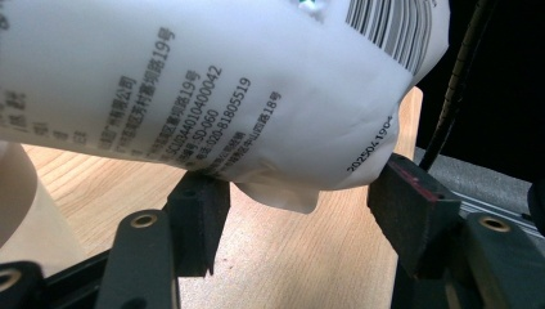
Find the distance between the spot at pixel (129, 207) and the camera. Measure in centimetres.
17.6 centimetres

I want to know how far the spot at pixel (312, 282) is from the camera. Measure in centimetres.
14.6 centimetres

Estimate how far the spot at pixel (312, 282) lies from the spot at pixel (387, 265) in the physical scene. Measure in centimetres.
4.4 centimetres

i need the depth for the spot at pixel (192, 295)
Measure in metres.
0.136 metres

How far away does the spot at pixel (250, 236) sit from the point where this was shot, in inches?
6.5 inches

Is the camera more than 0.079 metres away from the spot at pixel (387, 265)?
Yes

